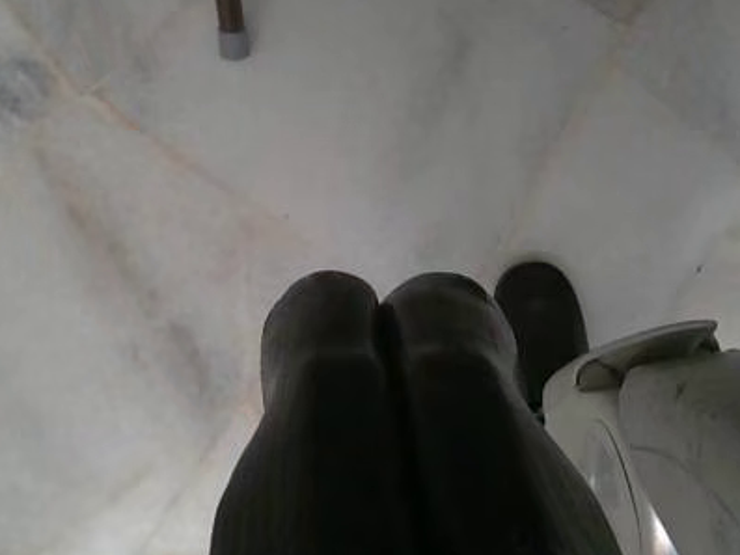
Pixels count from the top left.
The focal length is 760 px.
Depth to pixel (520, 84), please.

616 mm from the camera.

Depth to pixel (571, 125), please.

615 mm from the camera.

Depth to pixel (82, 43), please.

642 mm from the camera.

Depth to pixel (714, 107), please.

607 mm from the camera.

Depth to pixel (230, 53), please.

619 mm from the camera.

